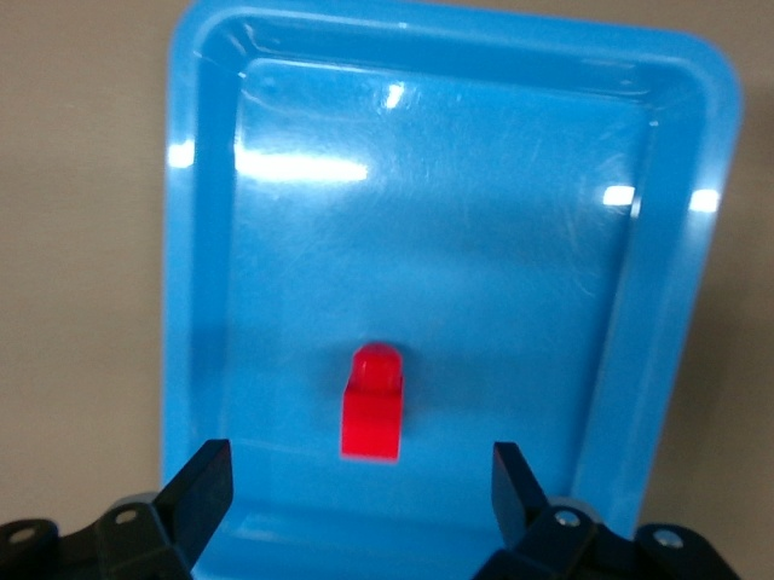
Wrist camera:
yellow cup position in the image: yellow cup not visible
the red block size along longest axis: 6 cm
